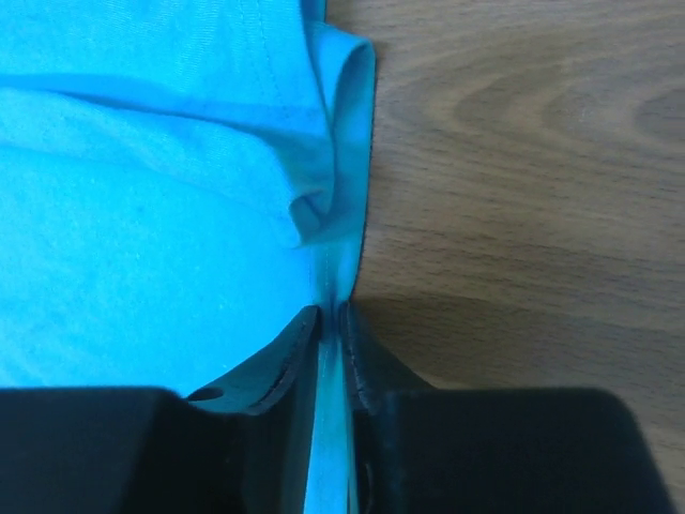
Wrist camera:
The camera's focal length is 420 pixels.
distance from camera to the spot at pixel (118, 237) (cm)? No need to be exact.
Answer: 17
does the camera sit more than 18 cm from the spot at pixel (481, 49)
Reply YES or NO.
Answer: NO
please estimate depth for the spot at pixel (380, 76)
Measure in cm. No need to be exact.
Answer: 12
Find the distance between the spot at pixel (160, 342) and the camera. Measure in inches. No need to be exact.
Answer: 7
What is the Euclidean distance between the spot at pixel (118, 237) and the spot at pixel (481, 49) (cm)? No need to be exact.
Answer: 15
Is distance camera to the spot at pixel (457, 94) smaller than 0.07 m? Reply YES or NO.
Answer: NO
